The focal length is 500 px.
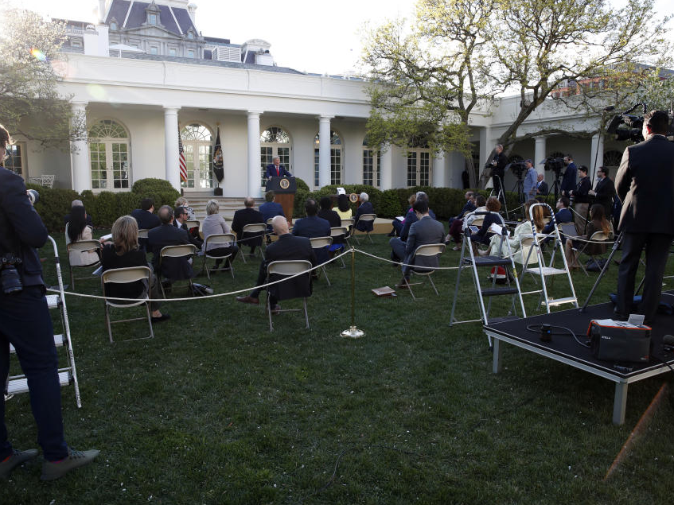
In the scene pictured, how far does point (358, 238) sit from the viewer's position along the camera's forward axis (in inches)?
505

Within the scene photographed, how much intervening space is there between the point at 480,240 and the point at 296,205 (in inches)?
381

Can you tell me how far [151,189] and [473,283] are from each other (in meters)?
11.8

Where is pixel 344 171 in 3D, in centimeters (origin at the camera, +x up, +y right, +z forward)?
(384, 34, 2387)

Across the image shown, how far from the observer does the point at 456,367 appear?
14.7 feet

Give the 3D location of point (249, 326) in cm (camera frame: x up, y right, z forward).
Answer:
(-84, -100, 577)

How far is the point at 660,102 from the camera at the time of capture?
1424 centimetres

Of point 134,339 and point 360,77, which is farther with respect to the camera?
point 360,77

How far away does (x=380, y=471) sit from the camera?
9.58 ft

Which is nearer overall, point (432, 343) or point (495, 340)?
point (495, 340)

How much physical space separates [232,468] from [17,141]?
1958 centimetres

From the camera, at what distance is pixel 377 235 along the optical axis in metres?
13.8

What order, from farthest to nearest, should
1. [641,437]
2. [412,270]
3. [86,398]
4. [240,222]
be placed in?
1. [240,222]
2. [412,270]
3. [86,398]
4. [641,437]

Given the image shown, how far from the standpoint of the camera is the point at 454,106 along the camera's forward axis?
65.6ft

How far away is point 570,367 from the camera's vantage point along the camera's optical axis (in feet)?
14.7

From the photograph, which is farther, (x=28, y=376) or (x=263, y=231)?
(x=263, y=231)

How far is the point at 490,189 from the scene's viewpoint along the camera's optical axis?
21.6 m

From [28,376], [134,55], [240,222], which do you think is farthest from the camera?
[134,55]

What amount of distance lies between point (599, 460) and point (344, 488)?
1574mm

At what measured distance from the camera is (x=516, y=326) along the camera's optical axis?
173 inches

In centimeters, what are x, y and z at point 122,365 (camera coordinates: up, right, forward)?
(-102, -195, 461)

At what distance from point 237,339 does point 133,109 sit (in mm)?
16587

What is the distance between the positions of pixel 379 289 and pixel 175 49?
55.5 m
